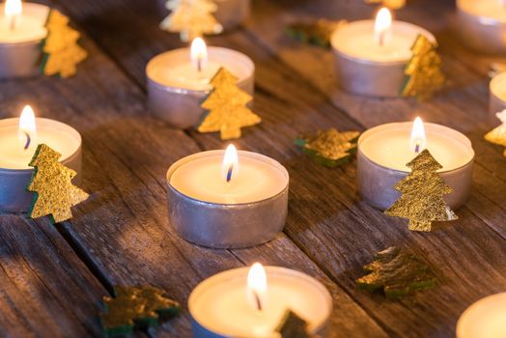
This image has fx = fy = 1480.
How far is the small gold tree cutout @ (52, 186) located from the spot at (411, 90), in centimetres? about 15.2 cm
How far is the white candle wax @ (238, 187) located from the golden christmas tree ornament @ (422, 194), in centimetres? about 5.8 cm
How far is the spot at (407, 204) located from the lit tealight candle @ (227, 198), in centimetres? about 5.8 cm
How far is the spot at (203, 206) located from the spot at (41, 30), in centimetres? about 16.1 cm
